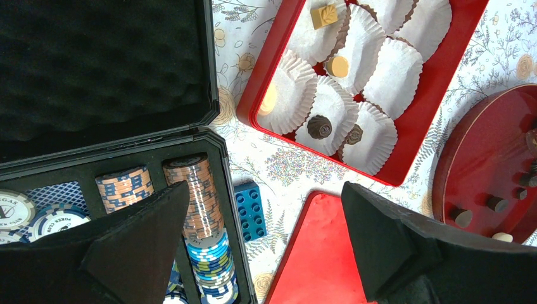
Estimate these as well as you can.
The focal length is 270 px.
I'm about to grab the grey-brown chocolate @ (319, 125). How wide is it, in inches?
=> Probably around 1.1 inches.
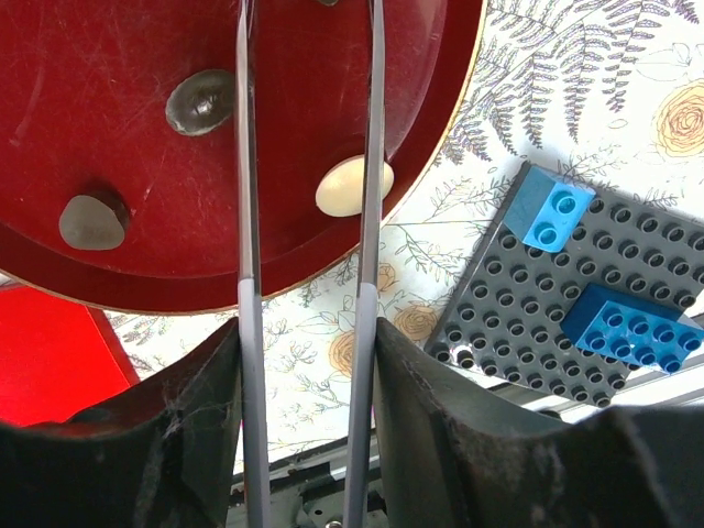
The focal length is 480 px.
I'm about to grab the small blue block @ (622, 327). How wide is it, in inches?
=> Probably around 1.4 inches.
